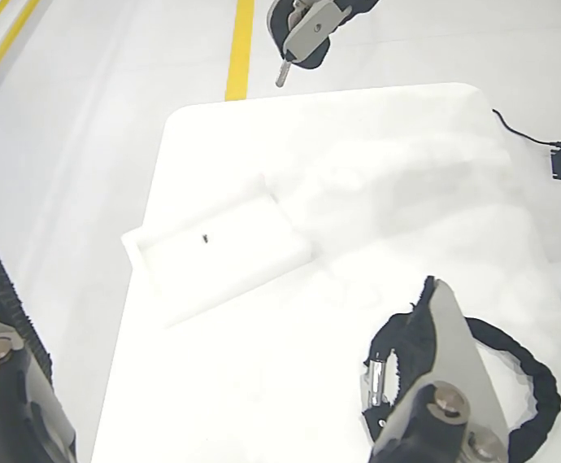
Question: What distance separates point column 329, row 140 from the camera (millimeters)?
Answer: Roughly 732 millimeters

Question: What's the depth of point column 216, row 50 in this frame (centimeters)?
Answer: Roughly 202.8 centimeters

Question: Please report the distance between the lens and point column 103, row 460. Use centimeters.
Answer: Roughly 44.0 centimeters

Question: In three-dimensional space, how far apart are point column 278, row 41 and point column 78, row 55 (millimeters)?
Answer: Roughly 2375 millimeters

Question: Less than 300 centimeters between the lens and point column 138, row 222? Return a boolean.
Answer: True

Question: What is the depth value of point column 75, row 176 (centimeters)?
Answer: Roughly 159.9 centimeters

